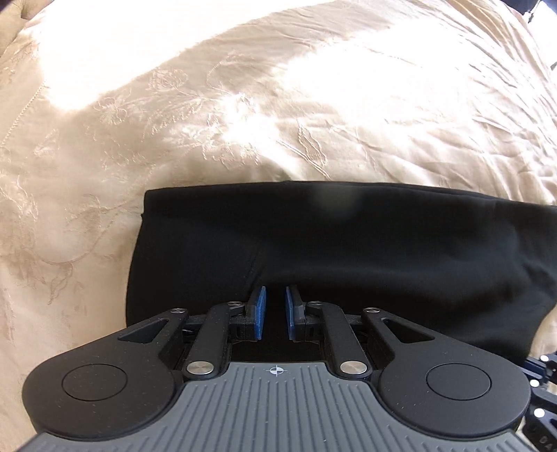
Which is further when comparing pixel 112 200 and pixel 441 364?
pixel 112 200

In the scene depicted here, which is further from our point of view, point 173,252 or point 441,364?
point 173,252

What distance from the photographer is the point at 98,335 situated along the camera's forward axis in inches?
7.05

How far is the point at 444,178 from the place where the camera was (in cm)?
23.2

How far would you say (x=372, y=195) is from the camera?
0.612 feet

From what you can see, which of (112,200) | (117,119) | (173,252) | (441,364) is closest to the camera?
(441,364)

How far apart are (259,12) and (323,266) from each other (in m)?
0.43

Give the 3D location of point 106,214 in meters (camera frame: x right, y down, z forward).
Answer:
(-0.161, -0.017, 0.207)

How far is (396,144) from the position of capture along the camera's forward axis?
24.1cm

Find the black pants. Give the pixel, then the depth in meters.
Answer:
[347,250], 0.180 meters

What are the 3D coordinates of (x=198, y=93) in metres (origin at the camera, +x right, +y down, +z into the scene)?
(-0.089, -0.158, 0.253)

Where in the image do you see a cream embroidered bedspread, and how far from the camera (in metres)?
(243, 114), 0.244 metres

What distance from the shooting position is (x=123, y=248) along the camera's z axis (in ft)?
0.66

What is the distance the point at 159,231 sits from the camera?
0.18 m

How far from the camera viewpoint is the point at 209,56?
0.908ft

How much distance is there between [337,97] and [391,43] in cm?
21.1

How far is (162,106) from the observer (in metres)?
0.25

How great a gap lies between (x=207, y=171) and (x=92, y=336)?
18.8 centimetres

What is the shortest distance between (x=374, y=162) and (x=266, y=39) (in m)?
0.24
